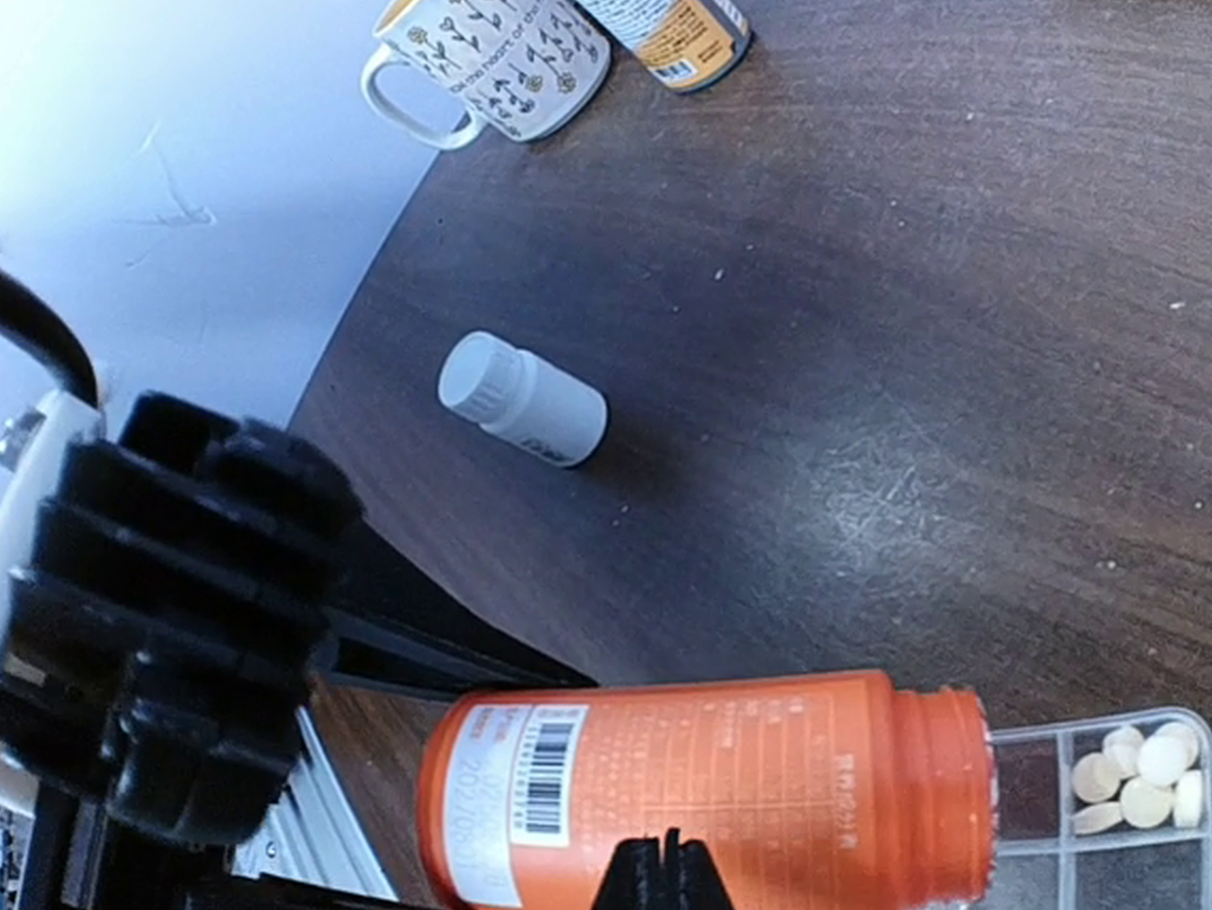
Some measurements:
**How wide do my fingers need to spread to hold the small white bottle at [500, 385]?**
3.1 centimeters

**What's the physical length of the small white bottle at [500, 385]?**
6.3 centimeters

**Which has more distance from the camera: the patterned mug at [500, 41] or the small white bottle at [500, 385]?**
The patterned mug

